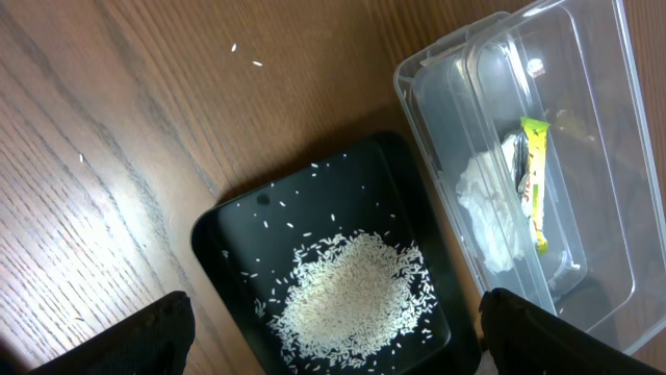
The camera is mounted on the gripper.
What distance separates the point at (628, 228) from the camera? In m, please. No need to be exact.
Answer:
About 0.34 m.
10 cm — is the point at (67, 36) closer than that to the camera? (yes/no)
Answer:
no
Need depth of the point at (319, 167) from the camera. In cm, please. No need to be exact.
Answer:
Estimated at 30 cm.
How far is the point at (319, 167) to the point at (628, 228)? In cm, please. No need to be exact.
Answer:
Looks like 32 cm.
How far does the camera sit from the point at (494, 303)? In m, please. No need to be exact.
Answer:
Somewhere near 0.09 m.
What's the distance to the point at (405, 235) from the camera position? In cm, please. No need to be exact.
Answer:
It's about 34 cm away.
